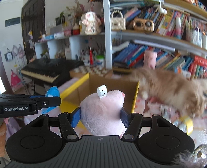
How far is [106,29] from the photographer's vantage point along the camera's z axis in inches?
22.19

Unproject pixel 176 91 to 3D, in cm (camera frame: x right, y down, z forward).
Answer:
(38.5, 2.9, 37.4)

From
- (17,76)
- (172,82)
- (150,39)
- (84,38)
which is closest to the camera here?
(172,82)

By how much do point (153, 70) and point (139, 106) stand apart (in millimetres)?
239

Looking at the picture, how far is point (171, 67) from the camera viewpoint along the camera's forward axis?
543mm

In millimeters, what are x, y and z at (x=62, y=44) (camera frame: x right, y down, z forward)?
(-507, -564, 1154)

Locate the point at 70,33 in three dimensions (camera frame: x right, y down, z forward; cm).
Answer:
(-27.3, -48.5, 78.3)

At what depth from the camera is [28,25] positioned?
1.34 meters

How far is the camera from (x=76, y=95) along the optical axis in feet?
1.27

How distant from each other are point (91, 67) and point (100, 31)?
293 millimetres

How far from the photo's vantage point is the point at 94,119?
4.50 inches

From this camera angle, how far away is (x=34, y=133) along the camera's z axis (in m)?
0.05

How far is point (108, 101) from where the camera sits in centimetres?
12.1

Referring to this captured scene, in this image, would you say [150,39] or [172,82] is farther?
[150,39]

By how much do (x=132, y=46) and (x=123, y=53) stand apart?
0.289 ft

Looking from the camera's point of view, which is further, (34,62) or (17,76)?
(17,76)

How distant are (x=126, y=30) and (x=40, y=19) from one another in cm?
157.7

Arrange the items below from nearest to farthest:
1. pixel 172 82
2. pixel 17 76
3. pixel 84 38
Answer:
pixel 172 82 → pixel 84 38 → pixel 17 76

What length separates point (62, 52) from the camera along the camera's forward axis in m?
1.04

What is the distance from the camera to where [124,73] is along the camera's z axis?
2.344 ft

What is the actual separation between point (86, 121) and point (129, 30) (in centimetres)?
60.9

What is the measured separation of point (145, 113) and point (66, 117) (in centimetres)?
36.9

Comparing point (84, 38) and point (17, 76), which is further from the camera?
point (17, 76)
